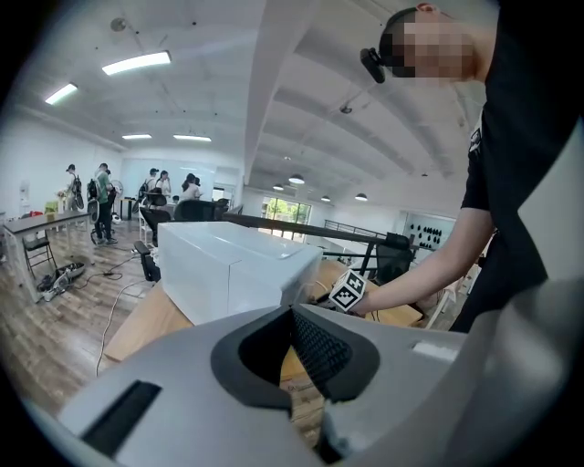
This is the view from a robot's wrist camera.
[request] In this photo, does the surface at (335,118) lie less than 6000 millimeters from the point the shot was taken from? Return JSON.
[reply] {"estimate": true}
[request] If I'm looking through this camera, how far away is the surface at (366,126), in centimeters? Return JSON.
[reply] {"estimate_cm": 268.3}
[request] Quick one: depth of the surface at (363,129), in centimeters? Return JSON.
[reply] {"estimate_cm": 281.0}
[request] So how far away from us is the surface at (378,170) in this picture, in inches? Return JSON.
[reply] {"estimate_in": 181.7}
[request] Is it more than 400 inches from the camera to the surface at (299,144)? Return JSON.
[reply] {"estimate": false}
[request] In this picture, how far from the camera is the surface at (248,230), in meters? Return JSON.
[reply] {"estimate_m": 0.526}
